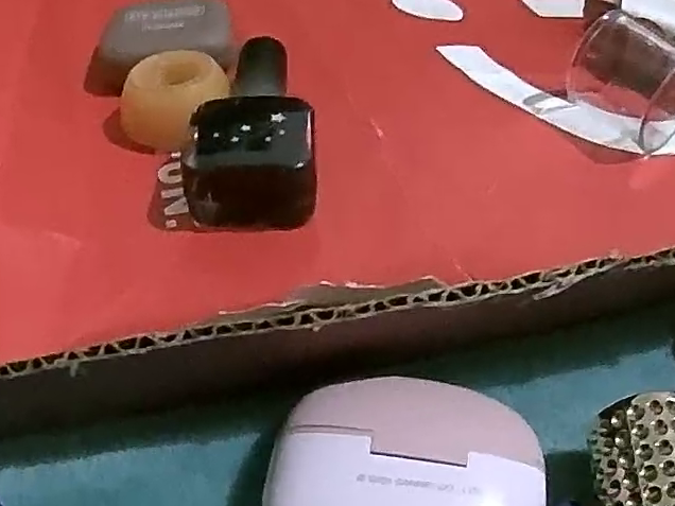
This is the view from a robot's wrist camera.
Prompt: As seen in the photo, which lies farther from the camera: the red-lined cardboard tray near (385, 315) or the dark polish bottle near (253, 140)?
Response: The dark polish bottle is more distant.

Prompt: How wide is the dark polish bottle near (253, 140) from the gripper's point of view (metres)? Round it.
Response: About 0.03 m, judging by the image.

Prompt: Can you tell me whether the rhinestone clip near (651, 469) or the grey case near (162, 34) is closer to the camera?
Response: That would be the rhinestone clip.

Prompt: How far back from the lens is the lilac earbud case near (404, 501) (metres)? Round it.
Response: That's 0.10 m.

